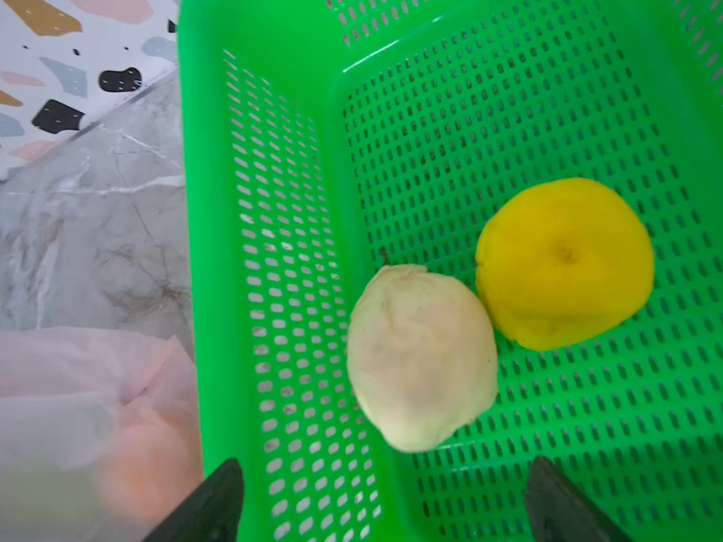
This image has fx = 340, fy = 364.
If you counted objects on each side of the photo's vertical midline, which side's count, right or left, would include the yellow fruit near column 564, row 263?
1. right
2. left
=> 1
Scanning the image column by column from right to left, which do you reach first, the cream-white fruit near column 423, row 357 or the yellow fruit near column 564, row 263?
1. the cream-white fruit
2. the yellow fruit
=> 2
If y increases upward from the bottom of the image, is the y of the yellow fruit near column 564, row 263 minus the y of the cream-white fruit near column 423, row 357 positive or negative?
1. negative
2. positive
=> 2
